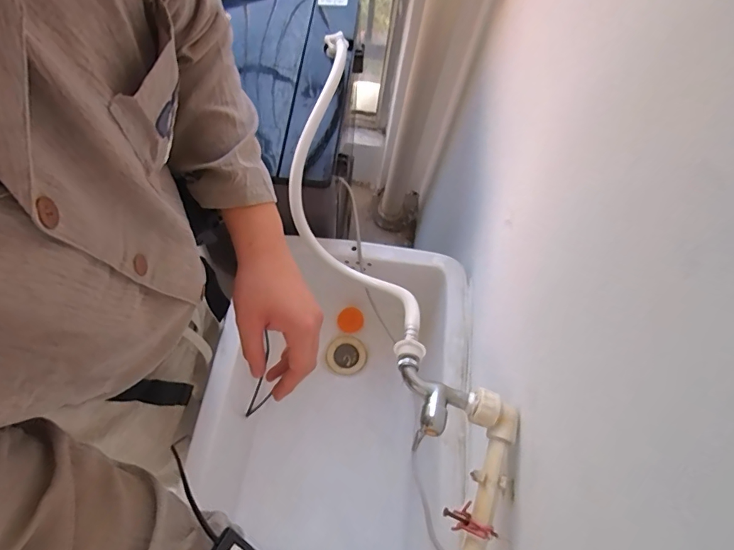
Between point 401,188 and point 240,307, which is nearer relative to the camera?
point 240,307

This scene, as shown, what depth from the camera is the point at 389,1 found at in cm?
122.8

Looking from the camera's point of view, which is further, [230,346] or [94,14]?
[230,346]

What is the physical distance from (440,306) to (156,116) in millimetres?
585

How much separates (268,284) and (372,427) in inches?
21.64

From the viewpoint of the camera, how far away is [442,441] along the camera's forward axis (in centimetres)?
66.9

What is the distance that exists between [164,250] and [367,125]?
1.390 m

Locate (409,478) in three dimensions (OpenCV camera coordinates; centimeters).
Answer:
(7.6, 37.6, 82.7)

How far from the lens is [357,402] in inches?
35.12

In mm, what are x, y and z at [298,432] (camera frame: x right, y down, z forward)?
(-137, 313, 864)

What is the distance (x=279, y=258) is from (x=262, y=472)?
1.811 feet

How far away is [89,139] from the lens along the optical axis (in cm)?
23.0

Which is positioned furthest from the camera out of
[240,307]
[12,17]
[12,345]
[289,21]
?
[289,21]

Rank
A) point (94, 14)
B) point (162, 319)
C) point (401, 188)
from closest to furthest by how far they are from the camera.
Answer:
point (94, 14) < point (162, 319) < point (401, 188)

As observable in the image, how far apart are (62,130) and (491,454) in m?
0.479

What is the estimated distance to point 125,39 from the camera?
245 millimetres

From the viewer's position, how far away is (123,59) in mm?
250

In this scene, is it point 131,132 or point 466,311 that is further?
point 466,311

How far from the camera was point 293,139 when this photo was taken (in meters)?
0.732

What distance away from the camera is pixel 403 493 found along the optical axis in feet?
2.670

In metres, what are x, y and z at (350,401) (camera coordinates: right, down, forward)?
(-0.035, 0.256, 0.893)

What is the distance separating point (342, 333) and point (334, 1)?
672 millimetres

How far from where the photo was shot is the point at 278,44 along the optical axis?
0.881m
